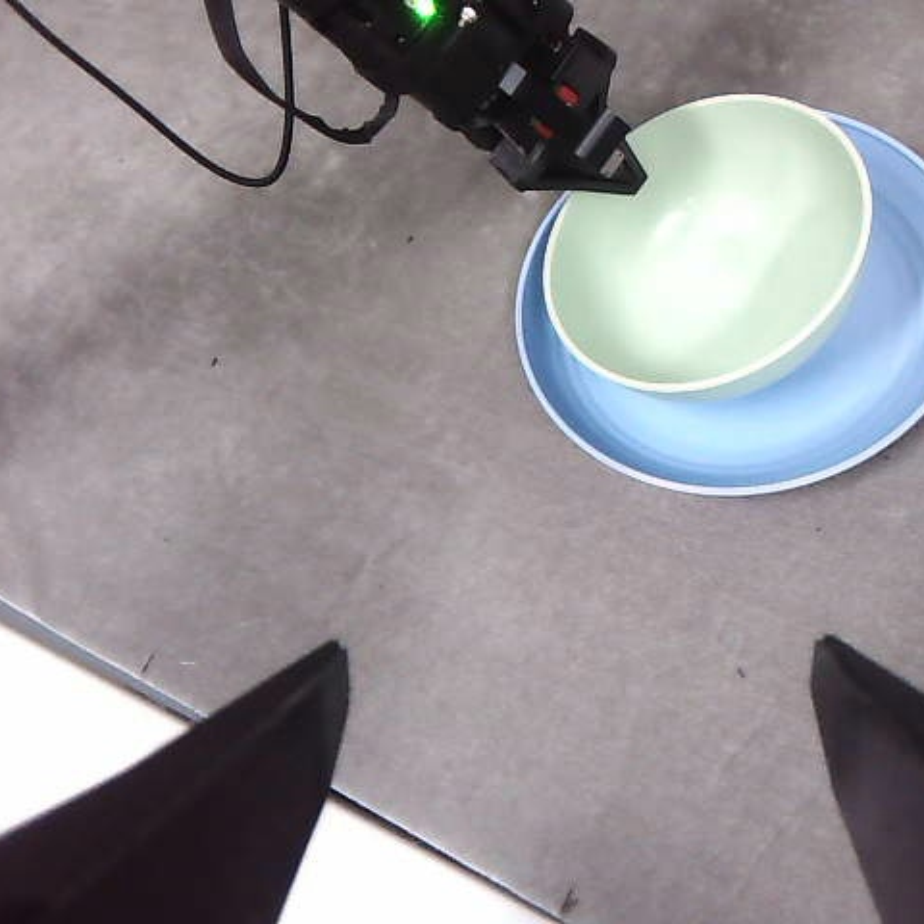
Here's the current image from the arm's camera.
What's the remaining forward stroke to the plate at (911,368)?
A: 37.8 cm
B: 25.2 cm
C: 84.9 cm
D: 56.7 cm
B
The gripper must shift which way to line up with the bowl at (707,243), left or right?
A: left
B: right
B
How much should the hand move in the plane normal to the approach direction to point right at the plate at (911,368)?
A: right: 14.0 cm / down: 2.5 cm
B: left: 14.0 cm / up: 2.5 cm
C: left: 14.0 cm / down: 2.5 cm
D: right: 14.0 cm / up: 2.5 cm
A
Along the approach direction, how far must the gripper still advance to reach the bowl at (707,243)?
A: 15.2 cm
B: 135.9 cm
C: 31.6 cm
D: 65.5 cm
C
